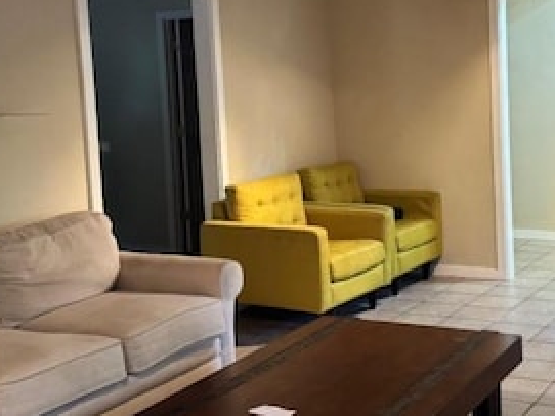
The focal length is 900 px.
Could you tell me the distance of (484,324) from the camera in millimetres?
5153

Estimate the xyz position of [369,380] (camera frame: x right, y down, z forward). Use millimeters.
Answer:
(317, 584, 3107)

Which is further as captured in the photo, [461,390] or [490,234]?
[490,234]

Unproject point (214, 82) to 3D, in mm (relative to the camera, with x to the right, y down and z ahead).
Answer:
(-383, -766, 5556)

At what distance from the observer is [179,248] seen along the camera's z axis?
713 centimetres

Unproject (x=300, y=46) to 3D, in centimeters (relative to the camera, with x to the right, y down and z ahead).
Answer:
(16, -114, 631)

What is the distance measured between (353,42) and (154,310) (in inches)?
130

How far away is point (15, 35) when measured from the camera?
169 inches

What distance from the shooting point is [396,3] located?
6.34 m

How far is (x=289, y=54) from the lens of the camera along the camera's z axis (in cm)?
621

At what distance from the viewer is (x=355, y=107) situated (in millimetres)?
6634

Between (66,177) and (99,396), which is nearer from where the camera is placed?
(99,396)

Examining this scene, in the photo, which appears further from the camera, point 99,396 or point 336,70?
point 336,70

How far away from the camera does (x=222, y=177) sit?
5657 mm

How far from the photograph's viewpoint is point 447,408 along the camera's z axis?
281 cm

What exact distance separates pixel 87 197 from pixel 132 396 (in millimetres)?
1359

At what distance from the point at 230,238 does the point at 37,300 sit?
1.59 m

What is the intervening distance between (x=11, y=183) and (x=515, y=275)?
142 inches

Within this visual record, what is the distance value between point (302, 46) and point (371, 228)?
148cm

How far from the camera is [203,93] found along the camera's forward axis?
5602 mm

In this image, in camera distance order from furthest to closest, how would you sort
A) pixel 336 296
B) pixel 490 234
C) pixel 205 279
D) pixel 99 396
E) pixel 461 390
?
pixel 490 234, pixel 336 296, pixel 205 279, pixel 99 396, pixel 461 390

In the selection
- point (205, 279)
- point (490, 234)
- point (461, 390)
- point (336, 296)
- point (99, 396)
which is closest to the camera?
point (461, 390)

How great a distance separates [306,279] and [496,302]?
1.33 meters
